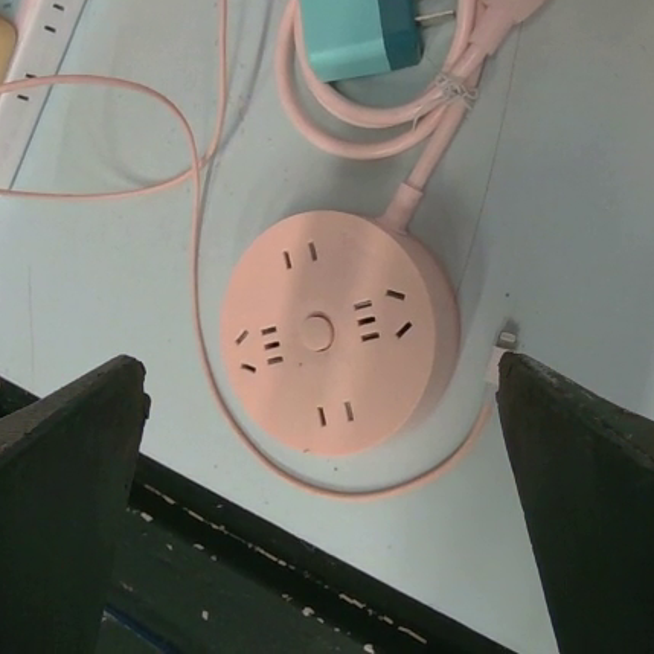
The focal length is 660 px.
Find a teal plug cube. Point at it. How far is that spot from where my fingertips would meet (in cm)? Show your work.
Where the fingertips would meet: at (320, 366), depth ≈ 14.9 cm
Teal plug cube: at (363, 43), depth ≈ 25.4 cm
Forward = object depth − fingertip depth = 25.4 − 14.9 = 10.5 cm
Right of the fingertips ≈ 1.6 cm
Down from the fingertips ≈ -11.3 cm
Distance = √(forward² + right² + down²) = √(10.5² + 1.6² + (-11.3)²) = 15.5 cm
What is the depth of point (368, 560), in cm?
28.8
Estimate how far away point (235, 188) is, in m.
0.32
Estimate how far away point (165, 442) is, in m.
0.34
